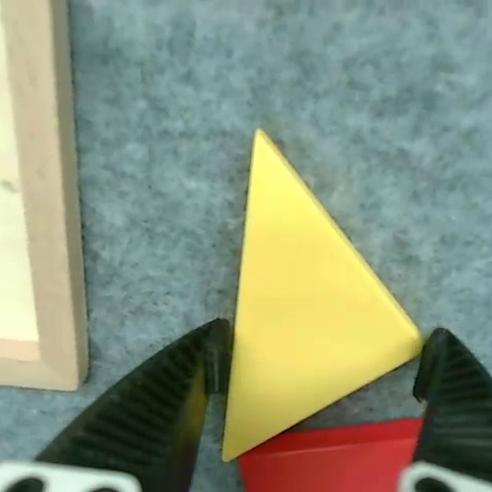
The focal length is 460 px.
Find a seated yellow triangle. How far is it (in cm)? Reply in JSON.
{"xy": [321, 327], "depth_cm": 11.0}
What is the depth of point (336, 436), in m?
0.13
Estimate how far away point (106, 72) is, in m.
0.10
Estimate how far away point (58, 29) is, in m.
0.09
